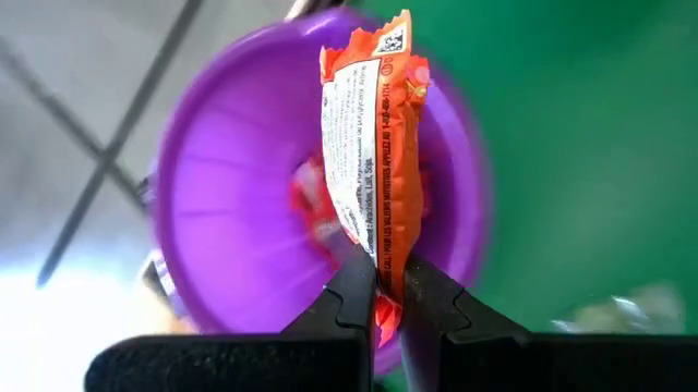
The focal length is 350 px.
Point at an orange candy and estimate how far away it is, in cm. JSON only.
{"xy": [371, 154], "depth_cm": 8.4}
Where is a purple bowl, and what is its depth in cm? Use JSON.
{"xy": [235, 207], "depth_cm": 22.8}
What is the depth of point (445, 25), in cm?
26.7
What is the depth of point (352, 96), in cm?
8.7
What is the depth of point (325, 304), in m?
0.068
